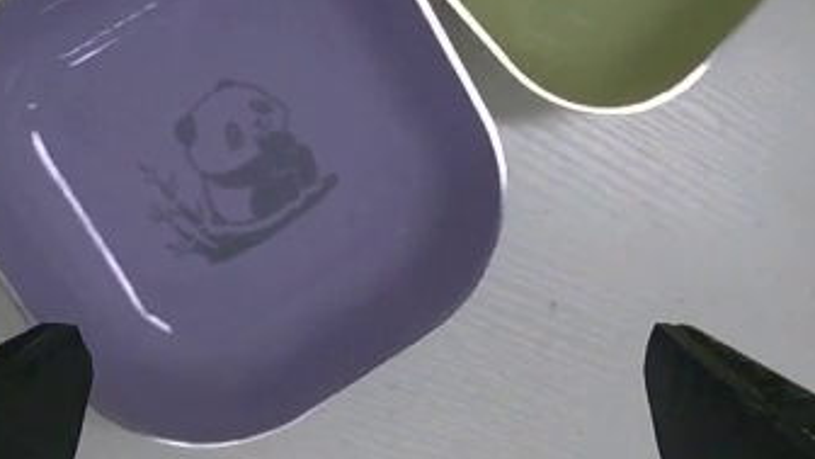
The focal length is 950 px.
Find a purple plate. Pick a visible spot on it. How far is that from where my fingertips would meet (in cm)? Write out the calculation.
Where the fingertips would meet: at (362, 345), depth ≈ 14.9 cm
Purple plate: at (224, 149), depth ≈ 29.6 cm
Forward = object depth − fingertip depth = 29.6 − 14.9 = 14.7 cm
Right of the fingertips ≈ -4.9 cm
Down from the fingertips ≈ -4.5 cm
Total distance = √(forward² + right² + down²) = √(14.7² + (-4.9)² + (-4.5)²) = 16.1 cm
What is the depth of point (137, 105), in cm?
28.5
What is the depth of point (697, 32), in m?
0.32
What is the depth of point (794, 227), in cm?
35.8
